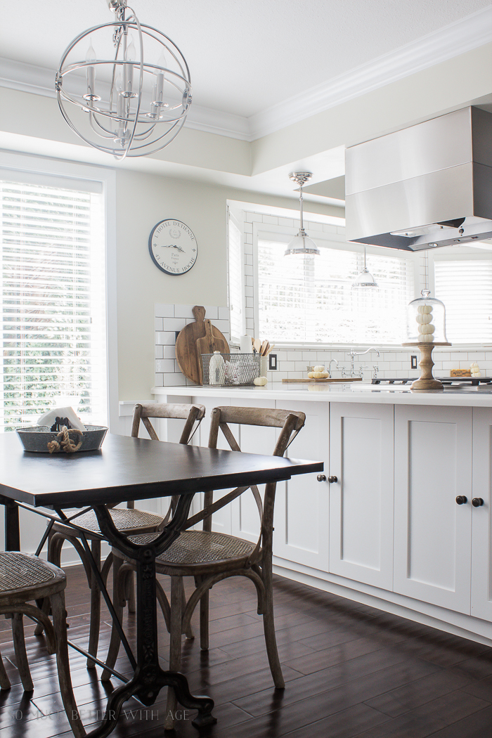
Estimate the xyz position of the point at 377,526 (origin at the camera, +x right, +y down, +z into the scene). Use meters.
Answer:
(0.57, 0.69, 2.73)

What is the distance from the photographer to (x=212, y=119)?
394 centimetres

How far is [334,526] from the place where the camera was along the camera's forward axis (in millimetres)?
2936

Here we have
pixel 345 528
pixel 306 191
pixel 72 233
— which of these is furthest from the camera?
pixel 306 191

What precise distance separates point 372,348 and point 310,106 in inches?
95.1

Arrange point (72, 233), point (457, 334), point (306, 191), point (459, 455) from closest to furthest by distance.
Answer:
point (459, 455) → point (72, 233) → point (306, 191) → point (457, 334)

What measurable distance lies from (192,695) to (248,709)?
0.71 feet

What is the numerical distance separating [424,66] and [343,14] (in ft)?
1.74

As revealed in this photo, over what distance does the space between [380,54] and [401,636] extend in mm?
2790

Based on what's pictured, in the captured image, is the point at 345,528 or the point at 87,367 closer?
the point at 345,528

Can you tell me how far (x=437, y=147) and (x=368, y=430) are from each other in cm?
144

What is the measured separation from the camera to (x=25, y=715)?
1.88 m

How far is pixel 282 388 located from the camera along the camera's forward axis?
12.6 ft

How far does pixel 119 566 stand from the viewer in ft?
7.38

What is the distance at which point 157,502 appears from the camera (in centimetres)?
402

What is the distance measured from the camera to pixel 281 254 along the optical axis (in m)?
5.25

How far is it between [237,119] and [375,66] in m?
1.03

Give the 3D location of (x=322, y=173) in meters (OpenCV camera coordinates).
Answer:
(0.51, -1.29, 4.14)

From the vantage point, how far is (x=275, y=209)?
4684 mm

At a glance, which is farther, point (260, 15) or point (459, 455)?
point (260, 15)

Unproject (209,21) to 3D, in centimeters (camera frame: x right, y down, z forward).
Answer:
(-17, -164, 295)

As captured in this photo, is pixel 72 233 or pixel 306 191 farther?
pixel 306 191

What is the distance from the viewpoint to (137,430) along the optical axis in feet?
8.93
